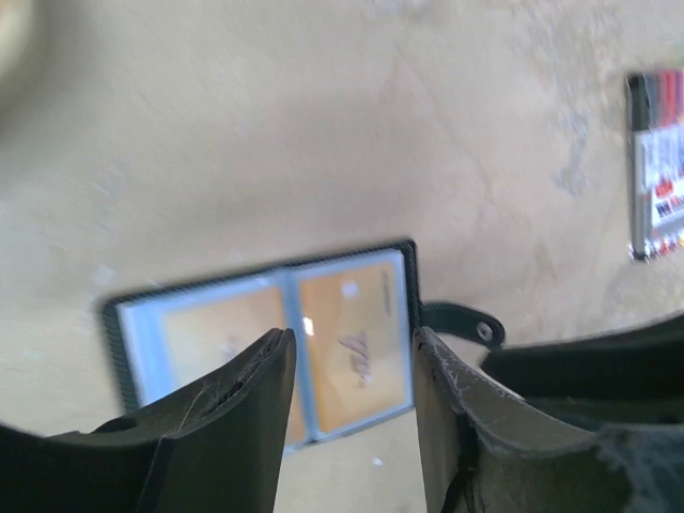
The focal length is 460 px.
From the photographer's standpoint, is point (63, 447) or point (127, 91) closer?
point (63, 447)

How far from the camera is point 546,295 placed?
12.34 inches

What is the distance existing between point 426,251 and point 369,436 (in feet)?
0.376

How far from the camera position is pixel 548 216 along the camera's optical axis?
0.304 m

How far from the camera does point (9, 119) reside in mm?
182

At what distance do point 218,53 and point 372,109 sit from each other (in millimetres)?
79

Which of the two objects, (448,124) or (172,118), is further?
(448,124)

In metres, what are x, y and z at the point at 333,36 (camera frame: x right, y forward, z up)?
(-0.004, 0.227, 0.108)

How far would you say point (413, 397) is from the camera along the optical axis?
266 mm

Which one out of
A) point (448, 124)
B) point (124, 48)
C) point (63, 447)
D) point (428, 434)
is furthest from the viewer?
point (448, 124)

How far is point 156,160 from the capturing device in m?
0.204

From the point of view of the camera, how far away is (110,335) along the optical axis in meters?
0.205

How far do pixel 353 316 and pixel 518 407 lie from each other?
16.4 centimetres

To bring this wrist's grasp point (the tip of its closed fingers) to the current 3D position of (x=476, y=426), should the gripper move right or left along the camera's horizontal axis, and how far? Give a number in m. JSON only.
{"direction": "right", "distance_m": 0.017}

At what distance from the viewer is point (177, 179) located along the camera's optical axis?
20.9 cm

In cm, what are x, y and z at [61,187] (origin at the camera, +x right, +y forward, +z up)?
(-11.2, 19.2, 2.8)

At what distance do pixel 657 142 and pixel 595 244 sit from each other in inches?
3.47

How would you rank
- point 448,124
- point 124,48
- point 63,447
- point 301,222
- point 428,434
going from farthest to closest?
point 448,124, point 301,222, point 124,48, point 428,434, point 63,447

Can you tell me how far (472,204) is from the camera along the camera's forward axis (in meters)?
0.276

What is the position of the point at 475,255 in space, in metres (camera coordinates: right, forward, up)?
(0.084, 0.282, 0.000)

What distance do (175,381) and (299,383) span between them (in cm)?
5.8

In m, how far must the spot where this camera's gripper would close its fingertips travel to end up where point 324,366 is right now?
0.097

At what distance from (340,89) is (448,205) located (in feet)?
0.299

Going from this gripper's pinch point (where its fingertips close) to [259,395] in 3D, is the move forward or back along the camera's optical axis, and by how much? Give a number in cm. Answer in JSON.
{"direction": "back", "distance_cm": 4.9}

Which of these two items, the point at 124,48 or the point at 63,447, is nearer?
the point at 63,447

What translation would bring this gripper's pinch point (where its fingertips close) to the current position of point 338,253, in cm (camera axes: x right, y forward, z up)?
(-0.5, 9.6, 2.8)

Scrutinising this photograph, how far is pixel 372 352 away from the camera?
249 mm
